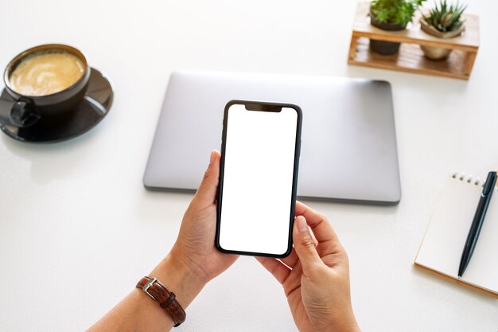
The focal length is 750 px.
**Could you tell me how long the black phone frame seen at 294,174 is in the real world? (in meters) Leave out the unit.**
0.162

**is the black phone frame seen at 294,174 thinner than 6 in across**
yes

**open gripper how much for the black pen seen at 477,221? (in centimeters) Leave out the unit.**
1.2

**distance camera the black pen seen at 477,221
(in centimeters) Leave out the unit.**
84.5

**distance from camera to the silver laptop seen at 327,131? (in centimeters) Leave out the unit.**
93.7

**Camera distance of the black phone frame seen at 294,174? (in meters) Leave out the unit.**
0.791

